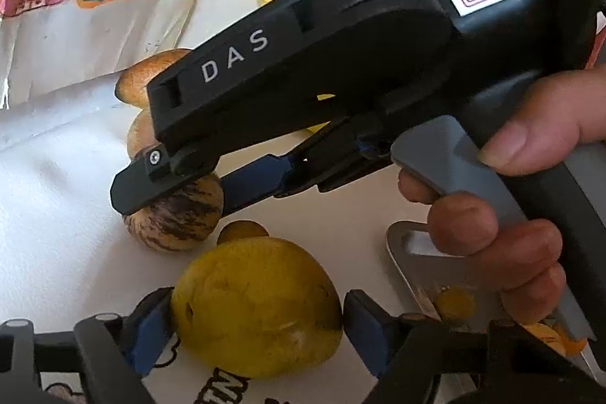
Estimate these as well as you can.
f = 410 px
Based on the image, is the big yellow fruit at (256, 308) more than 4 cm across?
yes
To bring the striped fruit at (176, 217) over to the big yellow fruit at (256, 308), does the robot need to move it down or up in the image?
down
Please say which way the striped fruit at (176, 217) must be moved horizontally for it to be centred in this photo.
right
